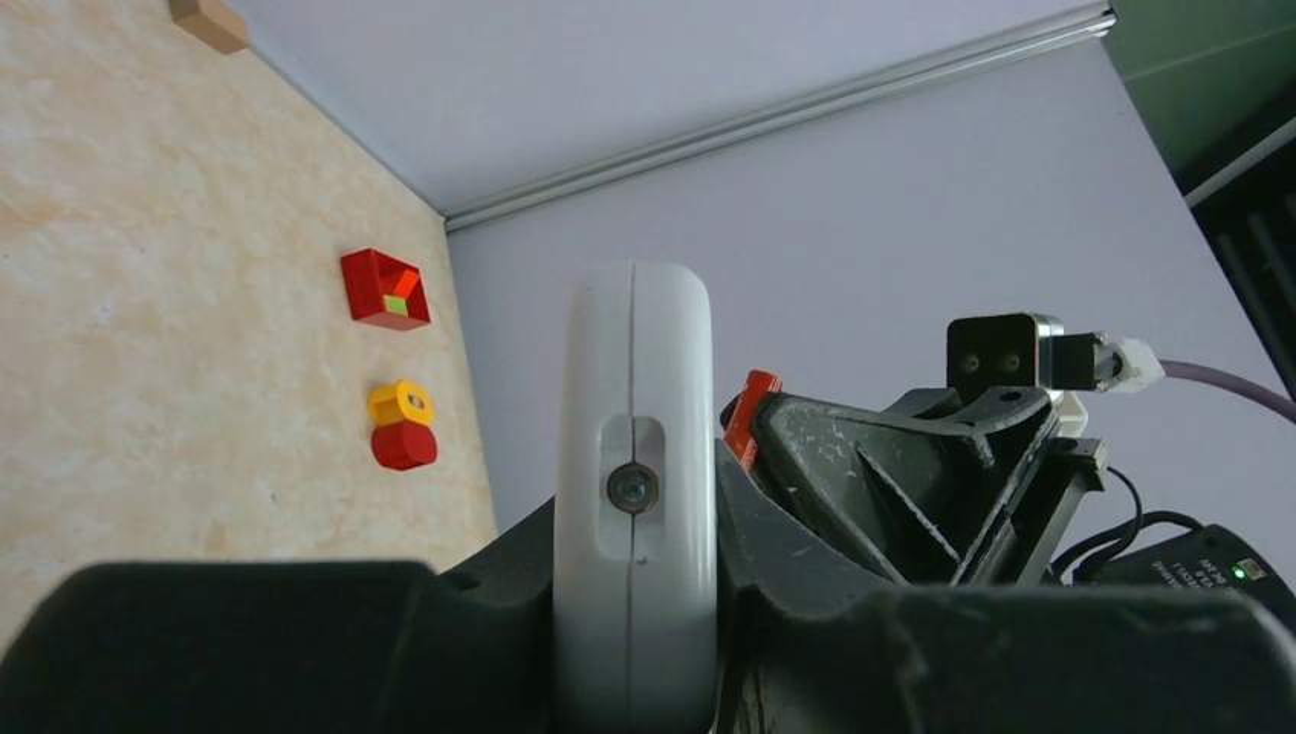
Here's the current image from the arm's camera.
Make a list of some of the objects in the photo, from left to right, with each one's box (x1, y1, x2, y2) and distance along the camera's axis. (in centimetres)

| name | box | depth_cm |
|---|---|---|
| red open box | [341, 249, 431, 330] | 67.8 |
| yellow cylinder block | [368, 379, 436, 427] | 61.7 |
| red block | [371, 421, 439, 471] | 59.8 |

